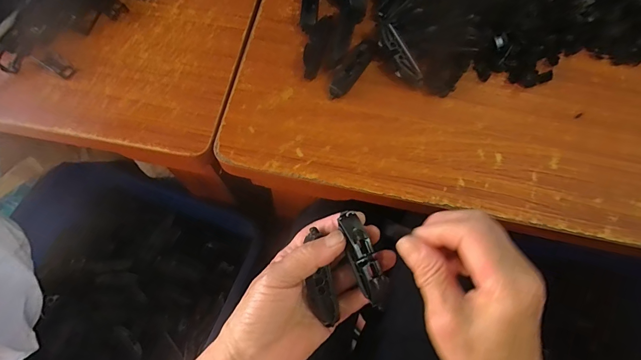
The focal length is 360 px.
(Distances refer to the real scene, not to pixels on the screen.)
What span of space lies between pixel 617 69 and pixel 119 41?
0.551 m

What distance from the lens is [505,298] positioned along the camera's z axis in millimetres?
207

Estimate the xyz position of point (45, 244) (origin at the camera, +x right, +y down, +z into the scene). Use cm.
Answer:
(-51.7, 12.2, 67.7)

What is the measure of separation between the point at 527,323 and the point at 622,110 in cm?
30.8

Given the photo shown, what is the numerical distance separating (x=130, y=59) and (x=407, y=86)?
29.5 centimetres

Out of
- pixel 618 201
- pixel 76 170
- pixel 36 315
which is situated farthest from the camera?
pixel 76 170

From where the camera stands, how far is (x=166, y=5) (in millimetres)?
414

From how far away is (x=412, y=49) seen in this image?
378mm

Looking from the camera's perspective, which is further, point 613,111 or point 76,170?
point 76,170

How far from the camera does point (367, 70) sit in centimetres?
38.3

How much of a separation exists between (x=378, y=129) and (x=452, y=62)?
0.107 m

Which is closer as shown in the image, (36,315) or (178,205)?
(36,315)

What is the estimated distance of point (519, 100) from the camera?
0.383m

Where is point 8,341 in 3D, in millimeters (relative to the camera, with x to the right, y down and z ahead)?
(-440, 228, 509)

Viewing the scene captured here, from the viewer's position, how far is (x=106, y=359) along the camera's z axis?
0.656 metres

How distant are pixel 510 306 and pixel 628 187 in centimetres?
24.9

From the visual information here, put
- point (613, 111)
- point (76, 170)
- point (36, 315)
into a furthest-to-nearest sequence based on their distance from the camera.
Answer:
1. point (76, 170)
2. point (36, 315)
3. point (613, 111)

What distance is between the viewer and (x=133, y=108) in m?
0.362

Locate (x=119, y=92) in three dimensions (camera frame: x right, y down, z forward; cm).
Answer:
(-20.5, -9.0, 36.8)

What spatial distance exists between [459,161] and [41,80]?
42.9 cm

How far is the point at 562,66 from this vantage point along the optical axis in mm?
398

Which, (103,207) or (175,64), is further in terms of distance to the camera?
(103,207)

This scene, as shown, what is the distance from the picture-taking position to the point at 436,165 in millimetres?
351
